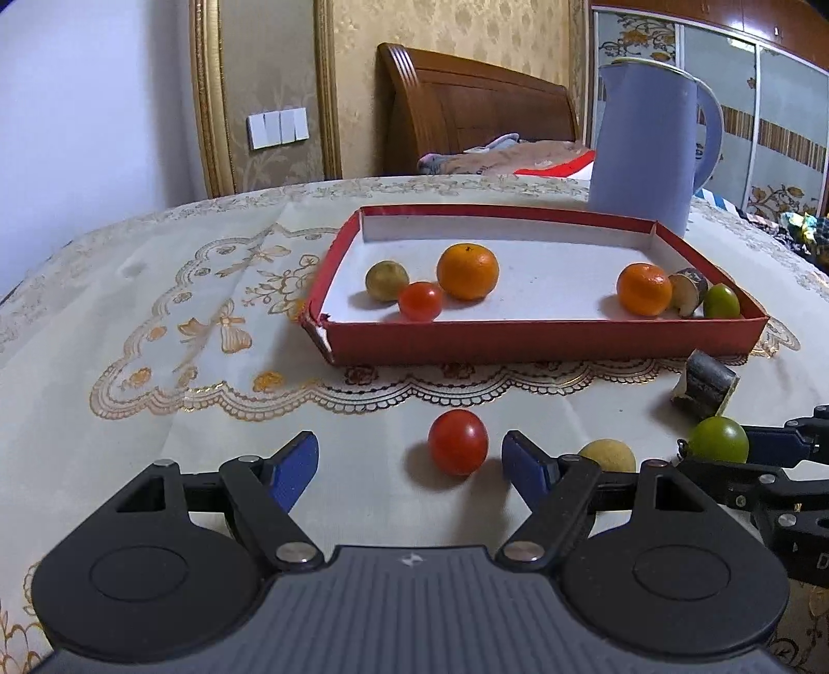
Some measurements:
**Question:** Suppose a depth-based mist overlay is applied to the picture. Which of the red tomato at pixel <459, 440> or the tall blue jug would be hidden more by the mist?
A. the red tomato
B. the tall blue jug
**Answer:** B

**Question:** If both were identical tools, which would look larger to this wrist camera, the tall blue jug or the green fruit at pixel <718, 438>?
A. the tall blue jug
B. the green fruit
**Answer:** B

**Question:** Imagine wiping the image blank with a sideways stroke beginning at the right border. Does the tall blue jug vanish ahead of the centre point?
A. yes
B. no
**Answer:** A

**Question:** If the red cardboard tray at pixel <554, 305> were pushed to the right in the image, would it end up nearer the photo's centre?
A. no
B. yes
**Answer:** A

